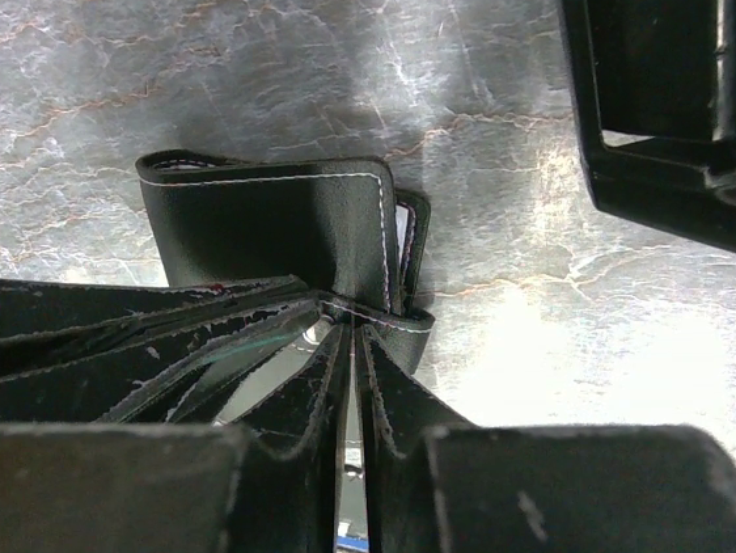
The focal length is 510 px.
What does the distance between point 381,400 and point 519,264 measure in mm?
73

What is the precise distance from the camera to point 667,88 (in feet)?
0.249

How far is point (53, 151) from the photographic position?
6.09 inches

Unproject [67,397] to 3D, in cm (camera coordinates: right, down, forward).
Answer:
(-5.0, 2.0, 8.4)

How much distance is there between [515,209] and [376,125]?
0.042m

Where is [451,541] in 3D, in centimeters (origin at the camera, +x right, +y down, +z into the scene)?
(0.5, 1.6, 3.1)

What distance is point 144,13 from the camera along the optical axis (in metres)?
0.124

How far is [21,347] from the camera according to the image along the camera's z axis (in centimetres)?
8.6

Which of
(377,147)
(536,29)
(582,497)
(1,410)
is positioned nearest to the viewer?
(582,497)

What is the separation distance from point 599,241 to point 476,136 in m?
0.044

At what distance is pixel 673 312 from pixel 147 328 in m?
0.138

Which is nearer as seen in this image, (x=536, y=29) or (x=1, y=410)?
(x=1, y=410)

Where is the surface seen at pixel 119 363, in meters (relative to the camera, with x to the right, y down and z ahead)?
(-0.046, 0.016, 0.094)

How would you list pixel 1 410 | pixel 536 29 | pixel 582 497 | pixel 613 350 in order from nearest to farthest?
pixel 582 497 → pixel 1 410 → pixel 536 29 → pixel 613 350

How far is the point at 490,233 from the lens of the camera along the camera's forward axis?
142mm

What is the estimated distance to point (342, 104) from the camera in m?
0.128

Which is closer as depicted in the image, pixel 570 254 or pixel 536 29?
pixel 536 29

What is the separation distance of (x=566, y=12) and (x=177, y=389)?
100mm

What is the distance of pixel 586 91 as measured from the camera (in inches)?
3.34

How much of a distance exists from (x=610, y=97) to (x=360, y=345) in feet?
0.244

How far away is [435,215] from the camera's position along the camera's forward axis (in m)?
0.142

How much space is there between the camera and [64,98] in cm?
14.3
